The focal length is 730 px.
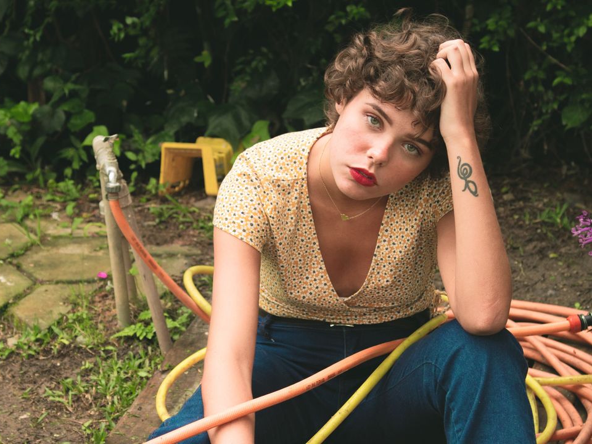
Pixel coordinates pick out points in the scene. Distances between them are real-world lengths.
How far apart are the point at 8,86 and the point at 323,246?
10.4 ft

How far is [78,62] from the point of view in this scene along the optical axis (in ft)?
13.4

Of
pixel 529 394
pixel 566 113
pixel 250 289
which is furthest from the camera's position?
pixel 566 113

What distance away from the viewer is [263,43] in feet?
13.4

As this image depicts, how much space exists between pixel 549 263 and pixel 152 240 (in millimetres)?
1821

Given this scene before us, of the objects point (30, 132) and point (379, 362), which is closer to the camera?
point (379, 362)

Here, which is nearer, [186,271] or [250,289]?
[250,289]

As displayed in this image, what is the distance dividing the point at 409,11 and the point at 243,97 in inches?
85.5

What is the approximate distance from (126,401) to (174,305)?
1.99ft

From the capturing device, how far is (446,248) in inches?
70.7

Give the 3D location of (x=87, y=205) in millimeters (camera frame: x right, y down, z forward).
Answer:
(-1116, -91, 3877)

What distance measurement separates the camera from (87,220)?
3.69m

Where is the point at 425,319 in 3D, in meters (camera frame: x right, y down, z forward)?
(0.35, 0.26, 1.99)

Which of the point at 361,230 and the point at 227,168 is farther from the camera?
the point at 227,168

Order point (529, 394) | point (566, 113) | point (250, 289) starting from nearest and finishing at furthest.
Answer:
point (250, 289), point (529, 394), point (566, 113)

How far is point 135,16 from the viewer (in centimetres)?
424

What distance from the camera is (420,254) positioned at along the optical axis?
188 cm

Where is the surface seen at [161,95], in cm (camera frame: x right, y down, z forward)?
(-80, -75, 433)

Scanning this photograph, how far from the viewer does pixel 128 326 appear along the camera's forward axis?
2708 mm

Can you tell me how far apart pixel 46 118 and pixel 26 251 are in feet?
3.35

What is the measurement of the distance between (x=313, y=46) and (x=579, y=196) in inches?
61.4

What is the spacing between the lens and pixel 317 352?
74.2 inches

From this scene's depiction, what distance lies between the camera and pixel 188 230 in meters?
3.61
